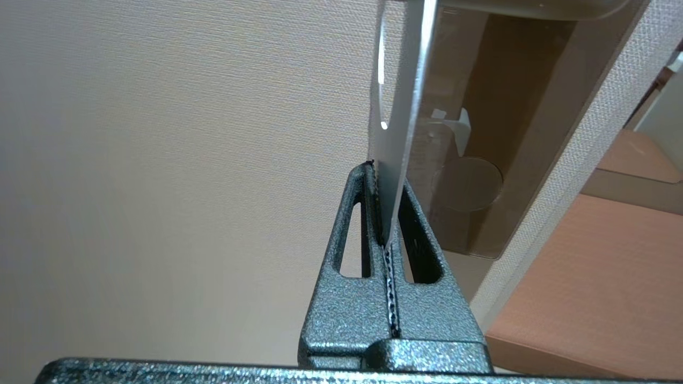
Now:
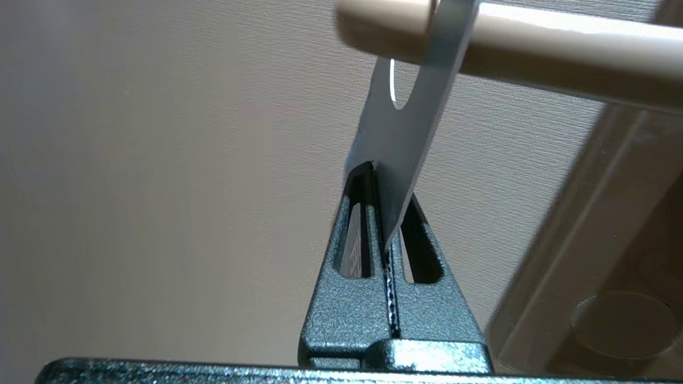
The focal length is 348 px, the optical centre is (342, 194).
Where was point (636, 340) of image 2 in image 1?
[483, 196]
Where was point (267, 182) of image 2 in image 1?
[185, 122]
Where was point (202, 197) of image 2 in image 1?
[130, 147]
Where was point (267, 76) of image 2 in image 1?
[157, 22]
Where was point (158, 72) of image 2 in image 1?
[47, 29]
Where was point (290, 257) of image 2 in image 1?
[224, 187]
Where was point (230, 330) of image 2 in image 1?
[191, 261]
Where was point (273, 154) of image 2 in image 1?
[183, 96]
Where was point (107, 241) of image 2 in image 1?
[52, 206]
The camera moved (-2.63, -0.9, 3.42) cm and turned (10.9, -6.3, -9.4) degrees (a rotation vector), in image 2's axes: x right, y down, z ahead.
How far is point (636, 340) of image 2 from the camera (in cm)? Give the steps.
Match in image 1: (483, 196)
Lens distortion: small
Without the rotation = (483, 196) rotated by (-10.9, 6.3, 9.4) degrees = (526, 293)
Disparity in x = 526 − 636 = -110 px
Pixels from centre = 526 − 342 = 184 px
Depth = (focal length × move right − pixels from centre × move ahead) / disparity = (348 × (-2.63) − 184 × 3.42) / (-110) = (-915.24 − 629.28) / (-110) = -1544.52 / (-110) = 14.0 cm
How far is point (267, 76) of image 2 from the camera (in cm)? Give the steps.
Match in image 1: (157, 22)
Lens distortion: small
Without the rotation = (157, 22) rotated by (-10.9, 6.3, 9.4) degrees = (236, 82)
Disparity in x = 236 − 267 = -31 px
Pixels from centre = 236 − 342 = -106 px
Depth = (focal length × move right − pixels from centre × move ahead) / disparity = (348 × (-2.63) − (-106) × 3.42) / (-31) = (-915.24 − (-362.52)) / (-31) = -552.72 / (-31) = 17.8 cm
